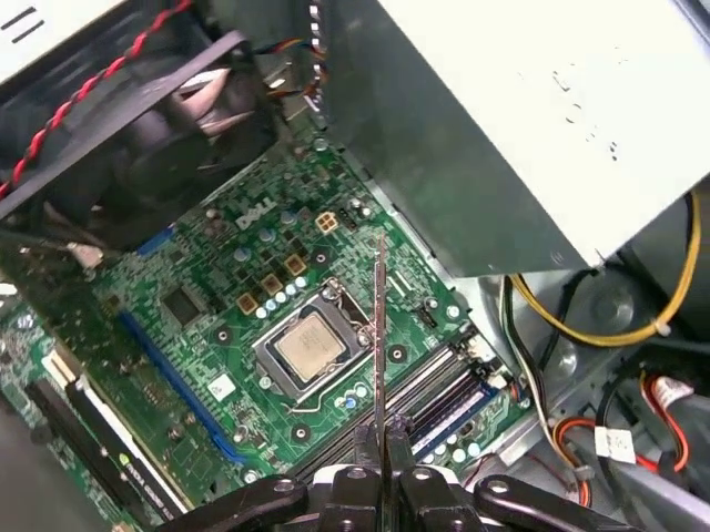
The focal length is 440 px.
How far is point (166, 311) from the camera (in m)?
0.26
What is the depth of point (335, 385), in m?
0.26
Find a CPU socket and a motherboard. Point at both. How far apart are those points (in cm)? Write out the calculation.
CPU socket: pixel (318, 343), depth ≈ 26.2 cm
Motherboard: pixel (211, 355), depth ≈ 26.4 cm
Gap in the image plane ≈ 6.5 cm
Depth gap = 26.4 - 26.2 = 0.2 cm
Straight-line distance = sqrt(gap in the image plane^2 + depth gap^2) = sqrt(6.5^2 + 0.2^2) = 6.5 cm
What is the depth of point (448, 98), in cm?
13.8
